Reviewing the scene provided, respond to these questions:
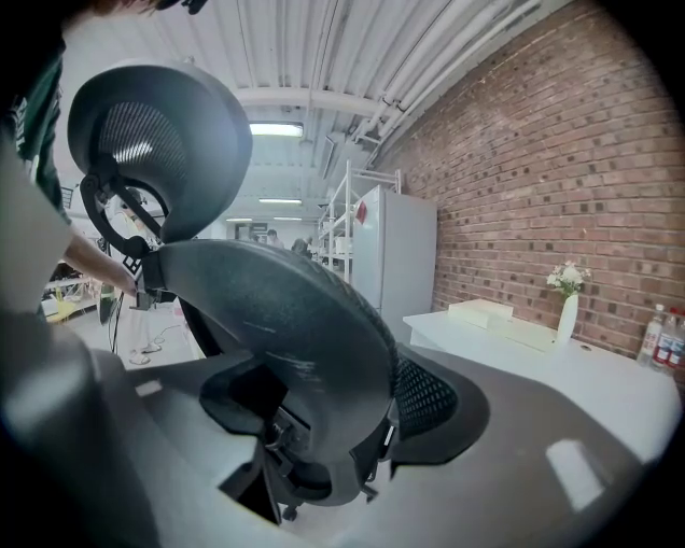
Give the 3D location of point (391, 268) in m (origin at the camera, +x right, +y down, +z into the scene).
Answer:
(0.347, -0.037, 1.123)

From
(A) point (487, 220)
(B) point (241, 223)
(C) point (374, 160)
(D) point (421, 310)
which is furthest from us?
(B) point (241, 223)

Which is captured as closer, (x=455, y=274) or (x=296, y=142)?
(x=455, y=274)

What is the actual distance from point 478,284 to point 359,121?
8.291 feet

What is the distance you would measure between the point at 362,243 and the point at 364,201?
345 millimetres

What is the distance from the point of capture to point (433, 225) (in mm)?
1193

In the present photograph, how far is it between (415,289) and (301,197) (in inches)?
191.05

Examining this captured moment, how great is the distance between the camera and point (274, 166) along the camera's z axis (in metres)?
3.07

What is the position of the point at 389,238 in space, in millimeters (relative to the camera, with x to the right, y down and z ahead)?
(325, -245, 1086)

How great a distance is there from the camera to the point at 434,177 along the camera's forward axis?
122.7cm

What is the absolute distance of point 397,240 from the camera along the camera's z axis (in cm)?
110.8

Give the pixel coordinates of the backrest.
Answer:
(277, 321)

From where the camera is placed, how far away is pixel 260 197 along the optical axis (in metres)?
4.48

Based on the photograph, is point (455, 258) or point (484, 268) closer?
point (484, 268)

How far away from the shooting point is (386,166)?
2038 millimetres

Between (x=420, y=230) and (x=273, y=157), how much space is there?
130.19 inches

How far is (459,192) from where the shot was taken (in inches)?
39.54

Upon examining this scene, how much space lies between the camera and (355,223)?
1.45 m
